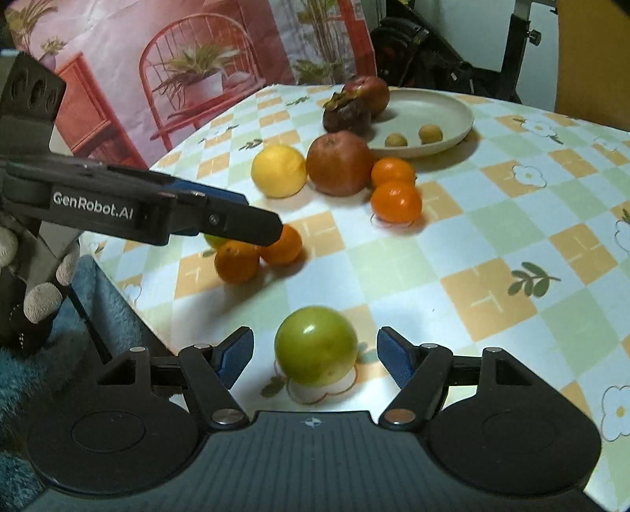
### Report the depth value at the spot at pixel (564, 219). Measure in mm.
183

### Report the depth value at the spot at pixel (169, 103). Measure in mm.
776

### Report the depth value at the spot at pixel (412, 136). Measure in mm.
309

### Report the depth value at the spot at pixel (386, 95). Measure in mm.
333

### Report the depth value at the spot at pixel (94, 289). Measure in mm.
292

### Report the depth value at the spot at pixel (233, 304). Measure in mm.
220

